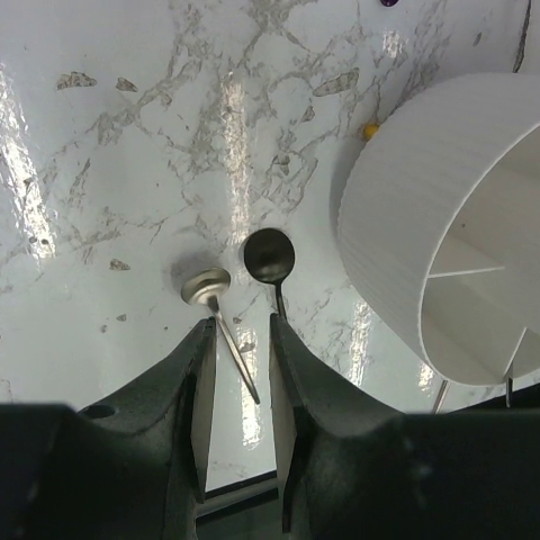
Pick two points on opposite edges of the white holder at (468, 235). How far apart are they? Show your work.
Real size ~ 15.0 cm
Edges: (469, 75), (469, 384)
Size in the image = 384 - 75 = 309 px
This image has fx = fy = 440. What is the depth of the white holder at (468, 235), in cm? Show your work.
Distance from the camera = focal length * real size / size in the image = 440 * 15.0 / 309 = 21.4 cm
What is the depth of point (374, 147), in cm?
21.6
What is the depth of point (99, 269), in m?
0.23
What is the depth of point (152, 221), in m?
0.23
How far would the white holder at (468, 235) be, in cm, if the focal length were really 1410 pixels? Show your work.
Distance from the camera = focal length * real size / size in the image = 1410 * 15.0 / 309 = 68.4 cm
